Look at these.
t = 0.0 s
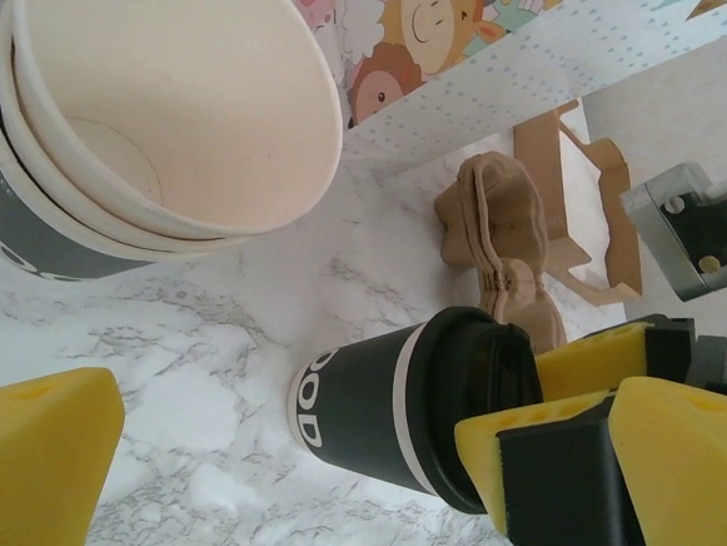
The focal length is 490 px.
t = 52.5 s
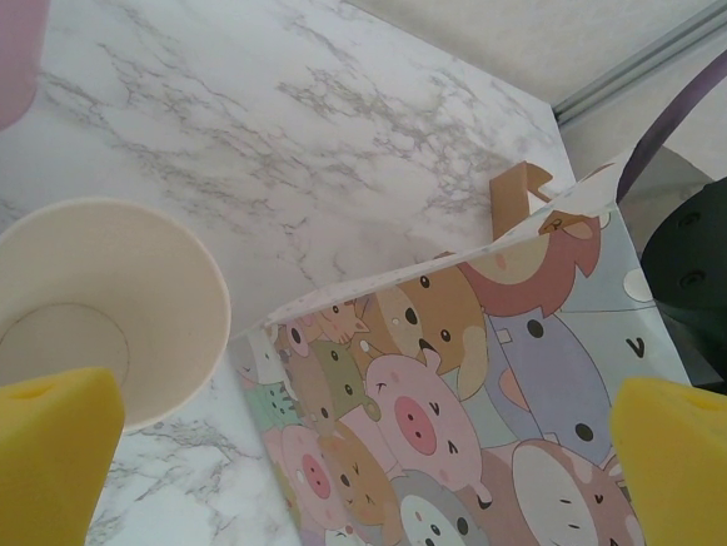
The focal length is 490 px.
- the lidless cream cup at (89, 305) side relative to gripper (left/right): Left
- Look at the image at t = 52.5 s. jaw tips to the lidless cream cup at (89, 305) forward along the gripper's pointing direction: 14.3 cm
